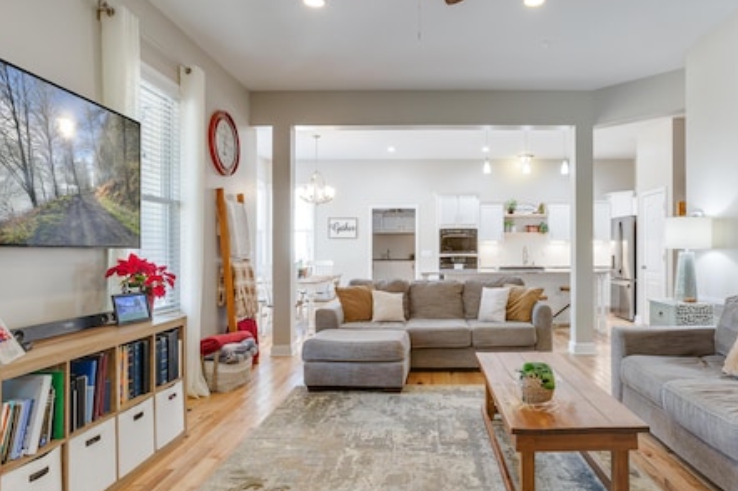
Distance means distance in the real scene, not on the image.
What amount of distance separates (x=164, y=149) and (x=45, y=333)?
2.17m

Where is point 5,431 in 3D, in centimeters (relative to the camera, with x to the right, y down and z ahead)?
(-137, 70, 199)

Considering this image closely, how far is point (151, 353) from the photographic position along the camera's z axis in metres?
2.99

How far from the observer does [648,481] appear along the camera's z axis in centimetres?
261

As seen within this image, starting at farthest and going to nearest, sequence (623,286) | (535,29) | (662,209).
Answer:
(623,286)
(662,209)
(535,29)

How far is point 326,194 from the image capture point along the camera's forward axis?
344 inches

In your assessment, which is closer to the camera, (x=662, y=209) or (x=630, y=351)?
(x=630, y=351)

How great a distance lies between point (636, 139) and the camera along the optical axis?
795 centimetres

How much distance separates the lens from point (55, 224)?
8.76 feet

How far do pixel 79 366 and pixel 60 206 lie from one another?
0.83m

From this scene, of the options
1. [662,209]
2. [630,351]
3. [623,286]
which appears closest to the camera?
[630,351]

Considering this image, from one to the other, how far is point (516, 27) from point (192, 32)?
106 inches

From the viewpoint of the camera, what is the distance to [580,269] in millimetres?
5935

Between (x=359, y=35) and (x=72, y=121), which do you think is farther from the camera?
(x=359, y=35)

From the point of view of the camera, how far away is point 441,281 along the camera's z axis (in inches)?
227

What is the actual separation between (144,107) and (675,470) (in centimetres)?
427

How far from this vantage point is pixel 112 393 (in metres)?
2.64

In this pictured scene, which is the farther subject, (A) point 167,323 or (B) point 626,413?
(A) point 167,323

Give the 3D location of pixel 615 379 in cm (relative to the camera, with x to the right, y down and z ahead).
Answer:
(177, 96, 362)

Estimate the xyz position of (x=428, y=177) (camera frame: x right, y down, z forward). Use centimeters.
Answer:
(118, -132, 1014)

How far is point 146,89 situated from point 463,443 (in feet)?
11.1

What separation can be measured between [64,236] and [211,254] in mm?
2168

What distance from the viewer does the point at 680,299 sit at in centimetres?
419
